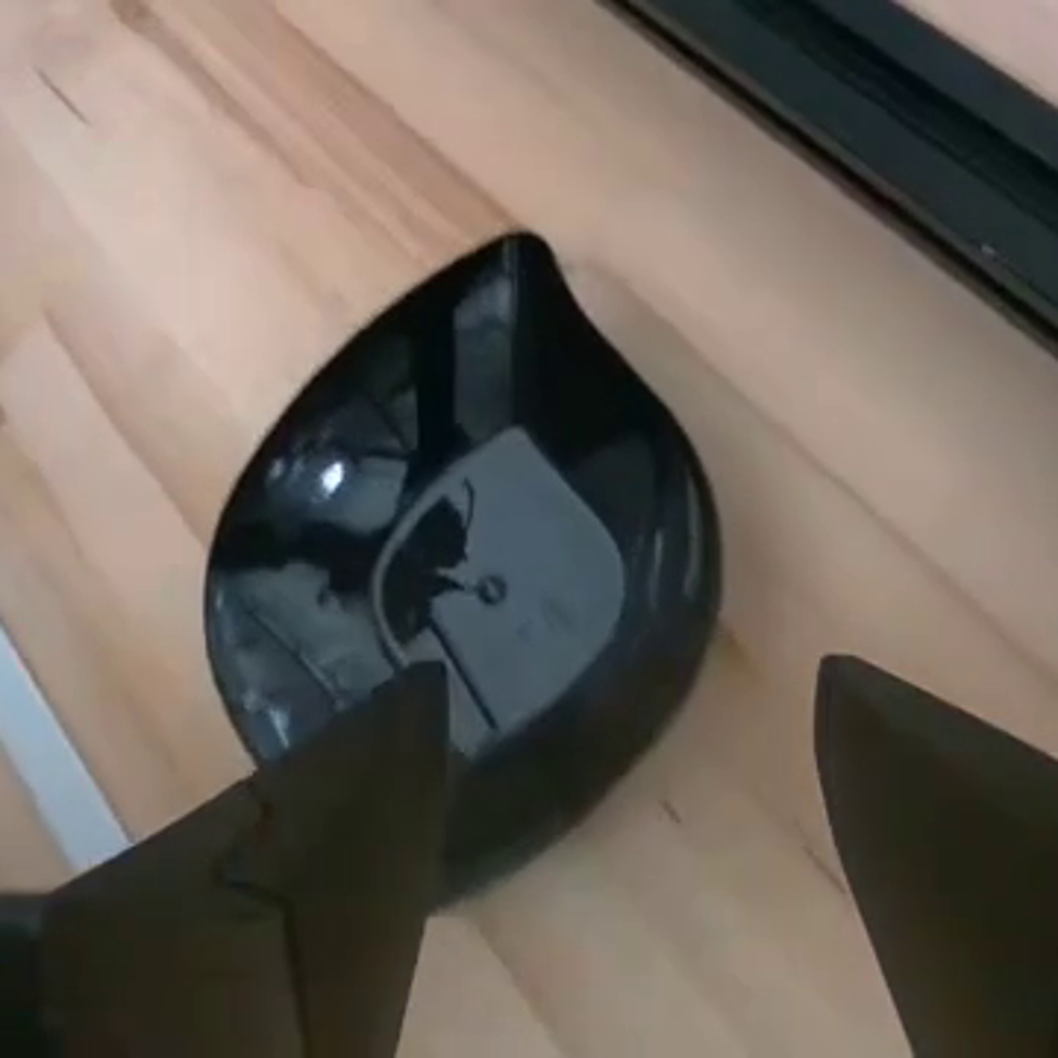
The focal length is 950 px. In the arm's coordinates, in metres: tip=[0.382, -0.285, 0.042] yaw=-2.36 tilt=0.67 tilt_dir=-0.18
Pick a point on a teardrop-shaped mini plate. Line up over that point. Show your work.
Teardrop-shaped mini plate: at (465, 559)
Where the gripper would land: (735, 695)
Error right in the image ≈ -0.035 m
Error up in the image ≈ 0.020 m
Image right, in the arm's axes = (cos(yaw), sin(yaw)) = (cos(-2.36), sin(-2.36)) = (-0.710, -0.704)
Image up, in the arm's axes = (-sin(yaw), cos(yaw)) = (0.704, -0.710)
Move = error right · image right + error up · image up = -0.035 · (-0.710, -0.704) + 0.020 · (0.704, -0.710) = (0.039, 0.010) m
New position = tip + move = (0.382, -0.285) + (0.039, 0.010) = (0.421, -0.275) m
Distance to move = √(0.039² + 0.010²) = 0.040 m
Lined up already (within 0.02 m)? 0.040 ≥ 0.02, so no
